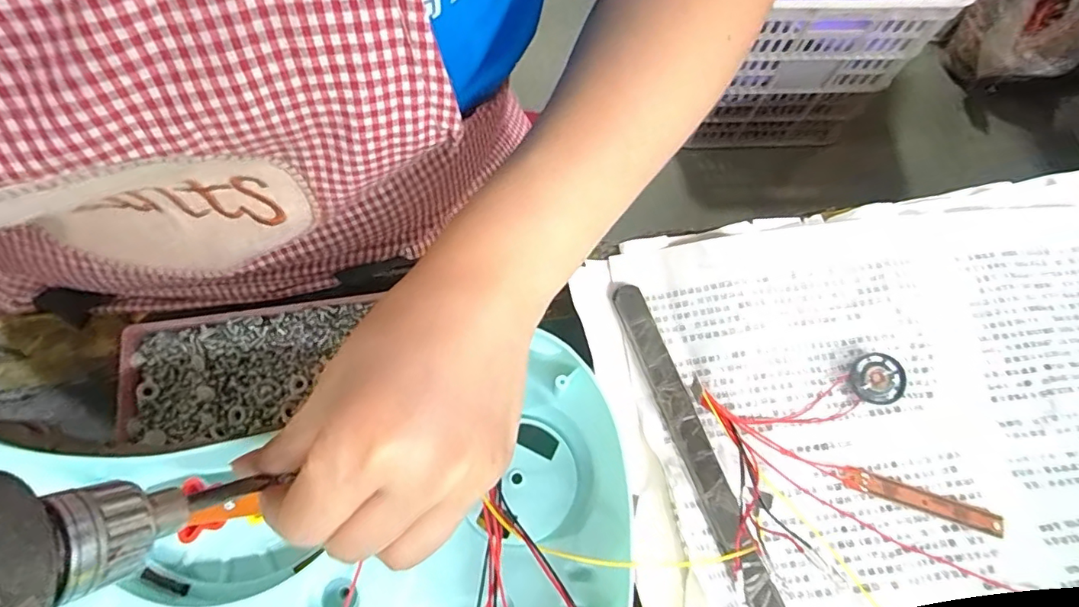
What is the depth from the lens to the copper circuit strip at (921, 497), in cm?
27.3
